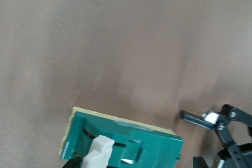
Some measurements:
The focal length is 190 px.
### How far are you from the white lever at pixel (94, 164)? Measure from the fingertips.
0.047 m

